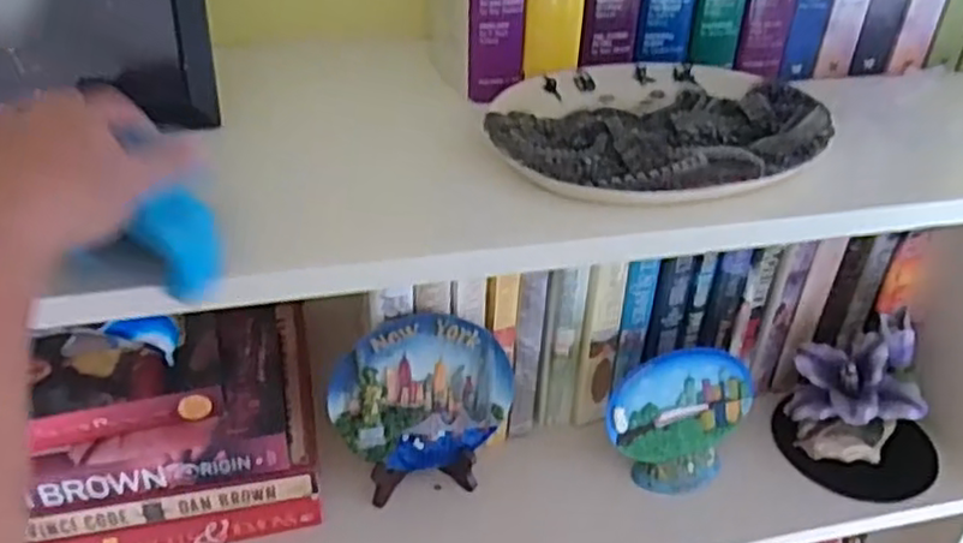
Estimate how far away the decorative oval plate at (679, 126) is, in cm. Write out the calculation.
Opposite edges: (483, 132), (835, 132)
True size ≈ 22.4 cm
Apparent size = 835 − 483 = 352 px
Focal length ≈ 800 px
Distance = focal length × true size / apparent size = 800 × 22.4 / 352 = 50.9 cm
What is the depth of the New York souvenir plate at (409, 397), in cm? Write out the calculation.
Opposite edges: (382, 322), (382, 507)
True size ≈ 14.6 cm
Apparent size = 507 − 322 = 185 px
Distance = focal length × true size / apparent size = 800 × 14.6 / 185 = 63.1 cm
